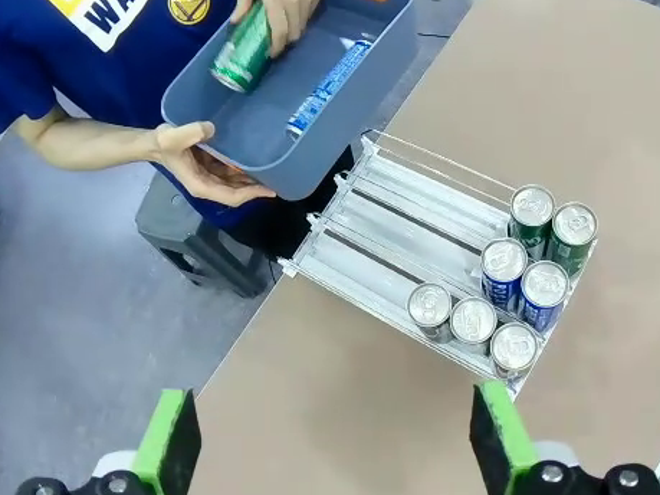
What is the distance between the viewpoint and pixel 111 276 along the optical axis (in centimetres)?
202.4

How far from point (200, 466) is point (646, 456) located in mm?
618

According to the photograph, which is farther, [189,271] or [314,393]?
[189,271]

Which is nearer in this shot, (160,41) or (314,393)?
(160,41)

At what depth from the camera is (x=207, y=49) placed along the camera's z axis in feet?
1.891

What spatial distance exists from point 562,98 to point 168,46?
1.935 ft

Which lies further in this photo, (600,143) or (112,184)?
(112,184)

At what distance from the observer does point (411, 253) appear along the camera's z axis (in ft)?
2.376

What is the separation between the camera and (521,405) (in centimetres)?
60.9

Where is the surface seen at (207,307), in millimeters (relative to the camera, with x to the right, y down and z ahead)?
(-442, 217, 1836)

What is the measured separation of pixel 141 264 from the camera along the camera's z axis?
1999mm

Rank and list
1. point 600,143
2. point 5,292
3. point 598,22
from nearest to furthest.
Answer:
point 600,143 < point 598,22 < point 5,292

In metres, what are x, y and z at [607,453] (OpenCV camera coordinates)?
(0.346, 0.262, 0.551)

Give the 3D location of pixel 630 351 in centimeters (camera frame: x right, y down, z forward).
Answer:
(38.8, 13.8, 58.6)

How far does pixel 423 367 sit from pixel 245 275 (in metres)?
1.110

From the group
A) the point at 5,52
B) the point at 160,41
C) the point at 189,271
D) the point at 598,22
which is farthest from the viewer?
the point at 189,271

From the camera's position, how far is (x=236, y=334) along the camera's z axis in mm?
1767

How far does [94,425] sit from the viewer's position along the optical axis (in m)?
1.786

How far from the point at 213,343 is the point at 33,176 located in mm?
1540

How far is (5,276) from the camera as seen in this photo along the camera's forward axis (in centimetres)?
224.2

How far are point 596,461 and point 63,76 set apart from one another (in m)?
0.829

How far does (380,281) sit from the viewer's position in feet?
2.377

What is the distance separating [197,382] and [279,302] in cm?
111.9
